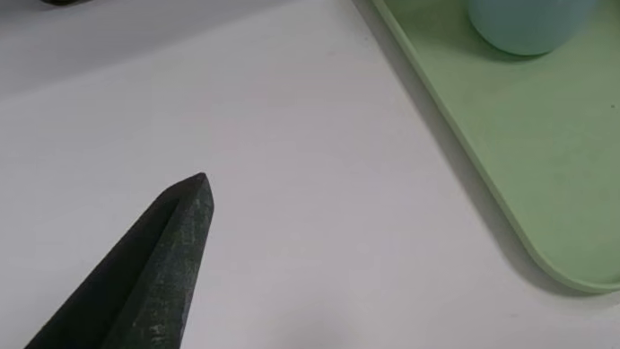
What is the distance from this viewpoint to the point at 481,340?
0.773ft

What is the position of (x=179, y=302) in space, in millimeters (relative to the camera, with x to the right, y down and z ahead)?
(-23, 23, 104)

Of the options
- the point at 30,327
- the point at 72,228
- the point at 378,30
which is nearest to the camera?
the point at 30,327

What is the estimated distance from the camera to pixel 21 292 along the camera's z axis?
0.262 metres

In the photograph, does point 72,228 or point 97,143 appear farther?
point 97,143

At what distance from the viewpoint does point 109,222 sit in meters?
0.276

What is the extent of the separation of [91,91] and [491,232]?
213mm

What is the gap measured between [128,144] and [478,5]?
189 millimetres

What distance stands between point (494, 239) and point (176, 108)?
171 mm

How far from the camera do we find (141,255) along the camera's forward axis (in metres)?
0.097

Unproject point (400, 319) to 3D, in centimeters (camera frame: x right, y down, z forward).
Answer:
(3.9, 6.2, 24.3)

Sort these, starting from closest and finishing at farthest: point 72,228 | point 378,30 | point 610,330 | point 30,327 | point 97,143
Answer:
point 610,330, point 30,327, point 72,228, point 97,143, point 378,30

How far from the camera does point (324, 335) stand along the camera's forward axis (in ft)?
0.795

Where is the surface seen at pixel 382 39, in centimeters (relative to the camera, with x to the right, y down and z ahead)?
(4.1, -7.4, 32.0)

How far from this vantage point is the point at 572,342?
0.761 ft

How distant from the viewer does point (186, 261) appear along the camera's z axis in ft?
0.362

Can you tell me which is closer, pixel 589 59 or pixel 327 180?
pixel 327 180

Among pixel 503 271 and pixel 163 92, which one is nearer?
pixel 503 271

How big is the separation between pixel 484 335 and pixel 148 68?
21.7cm

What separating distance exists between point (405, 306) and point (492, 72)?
13.6cm

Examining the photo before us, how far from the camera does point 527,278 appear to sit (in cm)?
24.8

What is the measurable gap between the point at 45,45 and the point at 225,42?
9.6 centimetres

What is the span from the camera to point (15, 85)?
318 millimetres
